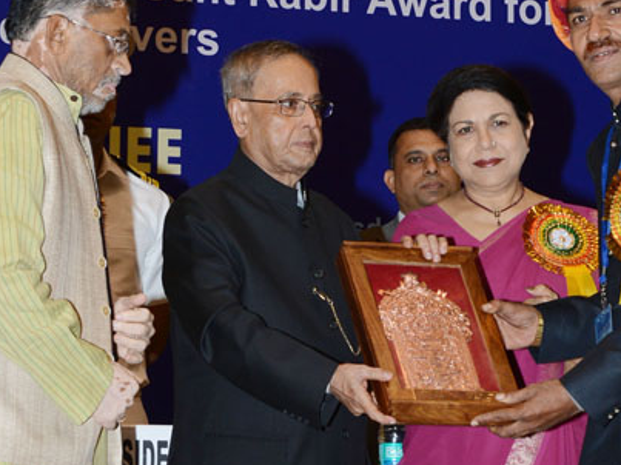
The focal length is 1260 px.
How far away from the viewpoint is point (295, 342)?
298 cm

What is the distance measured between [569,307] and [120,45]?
1.28m

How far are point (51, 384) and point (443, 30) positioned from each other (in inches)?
158

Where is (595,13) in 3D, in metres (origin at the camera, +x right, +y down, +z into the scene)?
(0.66, -0.51, 2.93)

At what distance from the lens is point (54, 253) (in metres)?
2.59

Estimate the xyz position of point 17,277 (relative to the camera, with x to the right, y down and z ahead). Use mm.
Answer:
(-561, 87, 2437)

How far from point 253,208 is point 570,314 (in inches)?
33.4

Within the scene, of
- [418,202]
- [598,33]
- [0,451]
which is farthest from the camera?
[418,202]

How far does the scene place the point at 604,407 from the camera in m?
2.66

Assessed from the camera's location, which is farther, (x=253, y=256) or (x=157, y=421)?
(x=157, y=421)

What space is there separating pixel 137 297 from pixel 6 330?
1.33 feet

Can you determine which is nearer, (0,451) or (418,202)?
(0,451)

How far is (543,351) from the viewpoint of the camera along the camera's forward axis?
3149mm

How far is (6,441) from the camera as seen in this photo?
2461mm

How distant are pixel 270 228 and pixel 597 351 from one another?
941 millimetres

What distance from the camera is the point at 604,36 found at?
2.88 metres

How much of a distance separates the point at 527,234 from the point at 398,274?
52 centimetres

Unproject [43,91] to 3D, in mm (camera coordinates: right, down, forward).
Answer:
(-559, -296, 2667)

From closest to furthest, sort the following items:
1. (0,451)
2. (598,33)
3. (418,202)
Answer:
(0,451)
(598,33)
(418,202)

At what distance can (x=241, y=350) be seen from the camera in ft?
9.62

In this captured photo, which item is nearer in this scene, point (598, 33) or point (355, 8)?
point (598, 33)

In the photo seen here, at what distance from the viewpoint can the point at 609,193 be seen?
2.82 metres

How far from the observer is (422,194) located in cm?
523
